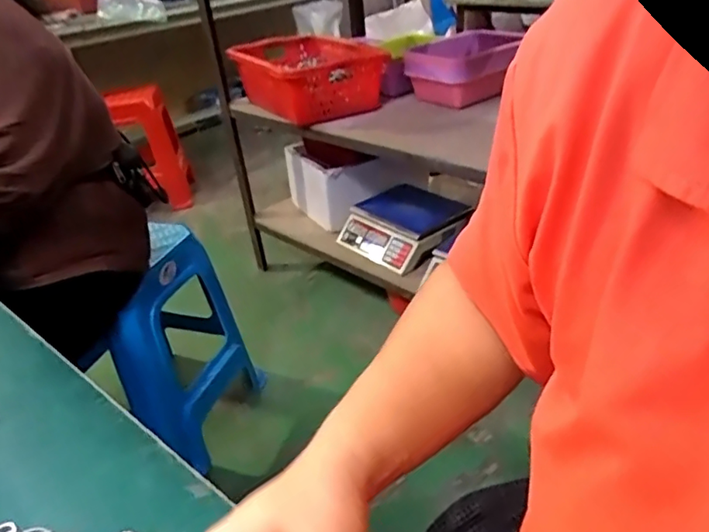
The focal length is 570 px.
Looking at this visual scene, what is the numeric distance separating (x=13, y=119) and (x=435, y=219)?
0.95 meters

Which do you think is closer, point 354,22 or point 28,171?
point 28,171

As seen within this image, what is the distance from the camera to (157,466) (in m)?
0.38

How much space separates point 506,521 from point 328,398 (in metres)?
1.07

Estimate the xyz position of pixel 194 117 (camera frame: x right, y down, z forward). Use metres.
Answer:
(-0.588, -0.545, 2.084)

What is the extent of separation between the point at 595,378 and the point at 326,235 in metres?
1.34

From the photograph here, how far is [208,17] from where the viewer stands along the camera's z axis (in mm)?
1244

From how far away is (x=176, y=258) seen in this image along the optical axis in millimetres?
1088

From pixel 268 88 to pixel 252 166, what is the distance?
0.94 m

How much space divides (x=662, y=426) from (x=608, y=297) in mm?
42

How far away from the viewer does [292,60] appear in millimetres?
1316

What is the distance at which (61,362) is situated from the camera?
0.48 meters

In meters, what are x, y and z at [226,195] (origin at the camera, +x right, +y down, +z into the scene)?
(-0.481, -0.263, 2.129)

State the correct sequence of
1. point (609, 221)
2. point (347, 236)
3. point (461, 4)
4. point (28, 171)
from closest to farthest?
point (609, 221), point (28, 171), point (347, 236), point (461, 4)

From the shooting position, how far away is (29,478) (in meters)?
0.38

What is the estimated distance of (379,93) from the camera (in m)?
1.30

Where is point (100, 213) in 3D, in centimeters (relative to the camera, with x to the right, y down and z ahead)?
(-39.5, -8.1, 88.3)

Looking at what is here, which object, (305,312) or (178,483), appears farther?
(305,312)

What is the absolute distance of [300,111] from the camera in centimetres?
119.8

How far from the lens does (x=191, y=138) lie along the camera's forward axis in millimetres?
2222

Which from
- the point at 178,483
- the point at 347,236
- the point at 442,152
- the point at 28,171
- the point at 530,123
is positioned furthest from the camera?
the point at 347,236

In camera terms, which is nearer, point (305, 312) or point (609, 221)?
point (609, 221)

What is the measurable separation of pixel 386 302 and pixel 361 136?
52.3 cm
